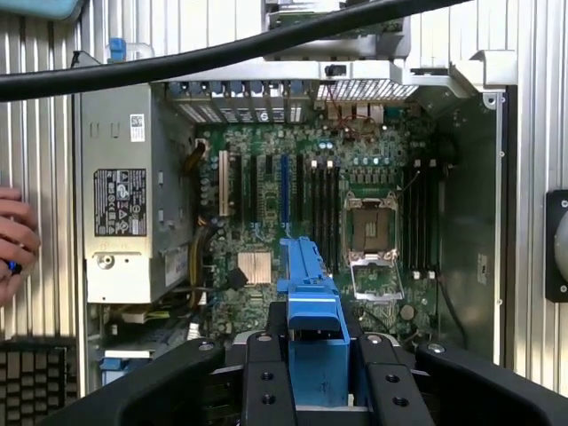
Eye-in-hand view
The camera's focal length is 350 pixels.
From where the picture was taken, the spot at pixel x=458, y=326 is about 42 cm away.
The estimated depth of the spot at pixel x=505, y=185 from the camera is 32 cm.
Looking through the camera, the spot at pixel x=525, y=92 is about 49 cm away.
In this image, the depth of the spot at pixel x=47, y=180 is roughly 50 cm.
